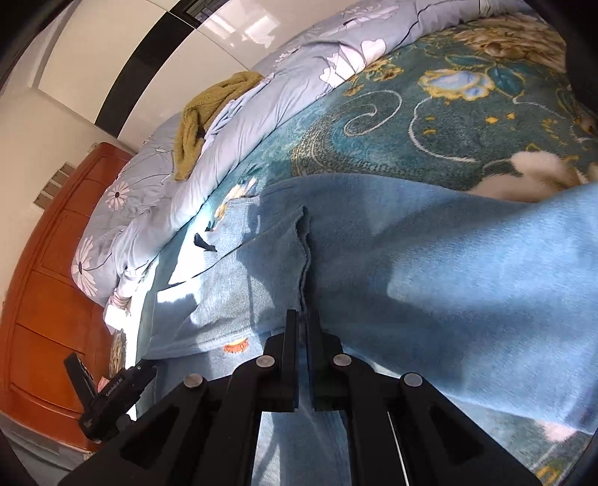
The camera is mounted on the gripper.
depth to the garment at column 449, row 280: 8 cm
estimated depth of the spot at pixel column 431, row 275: 9 cm
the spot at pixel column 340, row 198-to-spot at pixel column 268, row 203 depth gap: 6 cm
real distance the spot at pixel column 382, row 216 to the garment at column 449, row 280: 6 cm
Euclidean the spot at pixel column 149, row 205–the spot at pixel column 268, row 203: 77 cm
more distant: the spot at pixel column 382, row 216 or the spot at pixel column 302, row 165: the spot at pixel column 302, row 165
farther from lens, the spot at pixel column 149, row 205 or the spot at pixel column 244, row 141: the spot at pixel column 149, row 205
